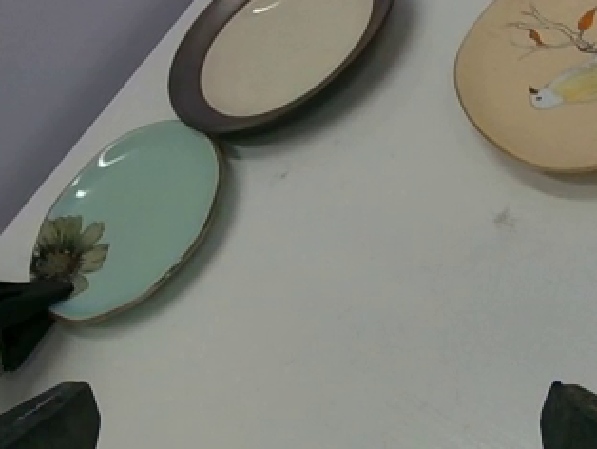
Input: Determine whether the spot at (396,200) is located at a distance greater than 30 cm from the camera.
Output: Yes
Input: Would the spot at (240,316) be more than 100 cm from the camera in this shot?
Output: No
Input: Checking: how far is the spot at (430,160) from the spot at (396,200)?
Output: Roughly 3.7 cm
